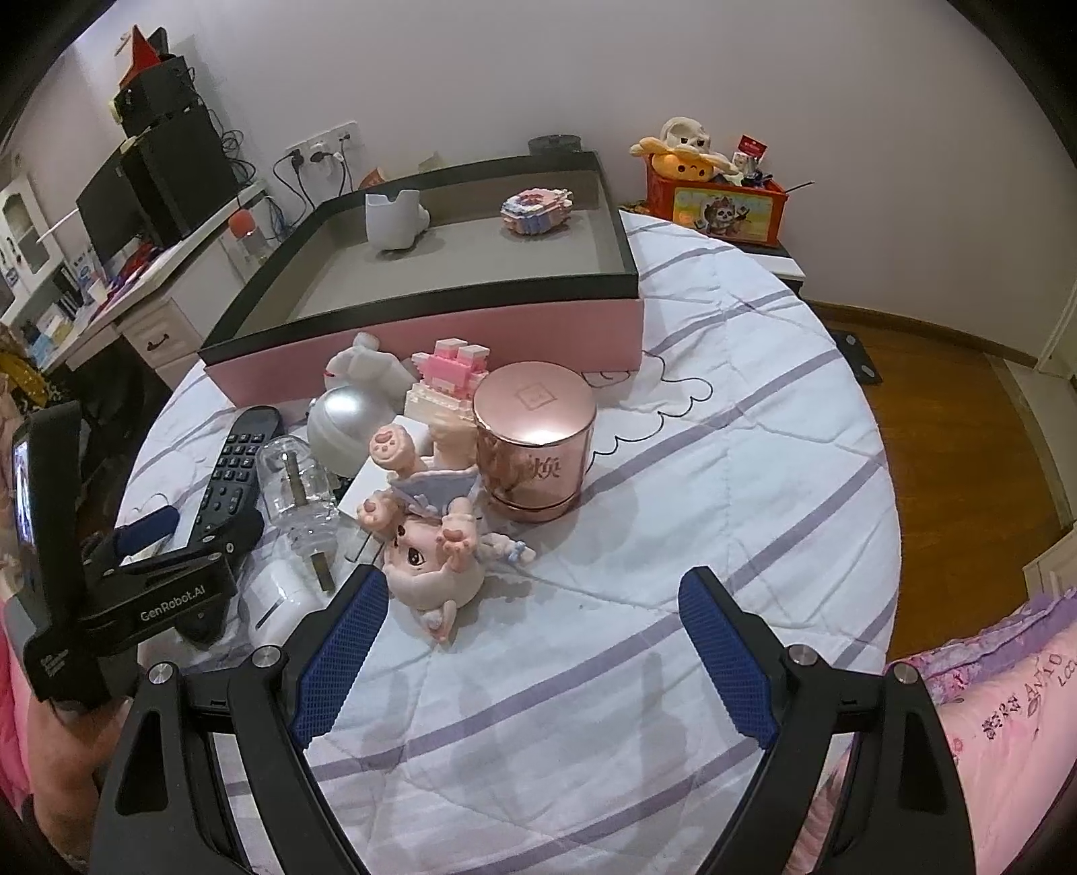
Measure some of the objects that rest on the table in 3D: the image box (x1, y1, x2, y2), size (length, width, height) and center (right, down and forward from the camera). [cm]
rose gold metallic jar: [474, 362, 596, 522], [4.6, 4.2, 4.7], [0.1, 0.4, 16.5] cm

